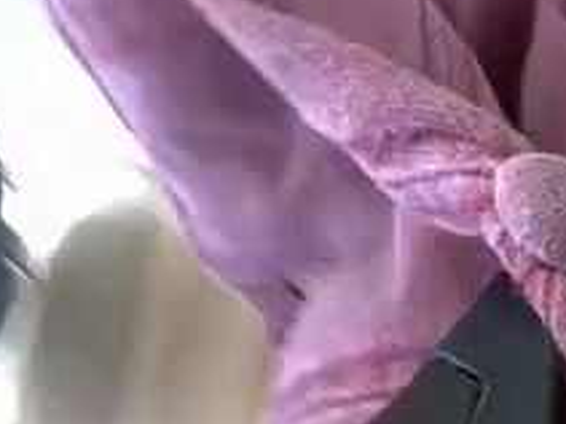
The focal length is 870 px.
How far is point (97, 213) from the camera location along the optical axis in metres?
0.463

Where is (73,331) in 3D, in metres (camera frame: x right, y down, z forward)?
(-0.094, 0.055, 0.452)

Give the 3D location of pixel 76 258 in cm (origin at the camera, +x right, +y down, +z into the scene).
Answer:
(-9.6, 2.2, 46.3)

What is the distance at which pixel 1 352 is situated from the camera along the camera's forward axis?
0.478m

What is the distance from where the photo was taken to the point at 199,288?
412 millimetres

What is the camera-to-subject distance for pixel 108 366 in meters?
0.433

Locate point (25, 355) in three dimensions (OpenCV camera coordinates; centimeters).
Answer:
(-11.9, 6.8, 46.8)

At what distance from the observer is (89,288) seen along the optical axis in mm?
453

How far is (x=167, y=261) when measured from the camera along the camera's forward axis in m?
0.427

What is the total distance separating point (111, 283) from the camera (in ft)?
1.460

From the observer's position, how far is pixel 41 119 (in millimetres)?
507

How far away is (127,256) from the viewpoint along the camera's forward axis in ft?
1.453
